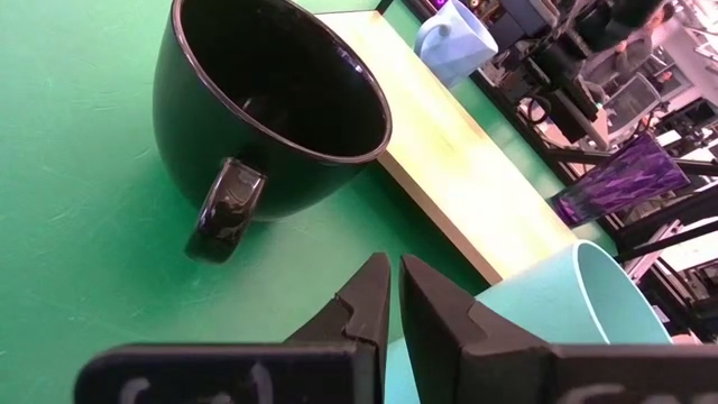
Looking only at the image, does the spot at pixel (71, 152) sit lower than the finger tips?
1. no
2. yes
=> 1.
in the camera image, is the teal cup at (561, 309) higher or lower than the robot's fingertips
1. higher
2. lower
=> 2.
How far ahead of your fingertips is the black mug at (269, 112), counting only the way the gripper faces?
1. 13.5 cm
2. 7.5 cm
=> 1.
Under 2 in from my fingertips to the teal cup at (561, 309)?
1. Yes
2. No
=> 2.
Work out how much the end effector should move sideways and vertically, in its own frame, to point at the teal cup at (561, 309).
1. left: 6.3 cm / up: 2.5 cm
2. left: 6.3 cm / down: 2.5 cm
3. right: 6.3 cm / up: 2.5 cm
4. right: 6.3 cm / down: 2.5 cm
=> 4.
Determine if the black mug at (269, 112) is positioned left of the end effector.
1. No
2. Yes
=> 2.
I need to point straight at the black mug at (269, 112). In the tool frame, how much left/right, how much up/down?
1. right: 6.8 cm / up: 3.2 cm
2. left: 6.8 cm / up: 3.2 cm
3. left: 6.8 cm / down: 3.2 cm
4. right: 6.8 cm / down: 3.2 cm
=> 2.
